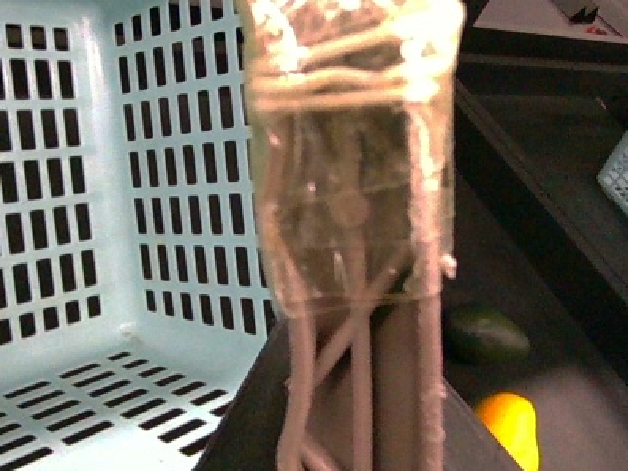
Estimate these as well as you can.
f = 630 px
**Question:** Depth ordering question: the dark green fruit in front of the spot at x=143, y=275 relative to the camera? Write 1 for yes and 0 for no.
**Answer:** 0

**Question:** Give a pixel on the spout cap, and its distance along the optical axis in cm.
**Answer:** I can't spot any spout cap.

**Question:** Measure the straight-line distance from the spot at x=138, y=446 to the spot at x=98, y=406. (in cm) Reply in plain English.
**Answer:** I'd say 3.9 centimeters.

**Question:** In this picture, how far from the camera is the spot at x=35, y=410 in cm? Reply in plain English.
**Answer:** The spot at x=35, y=410 sits about 29.8 centimeters away.

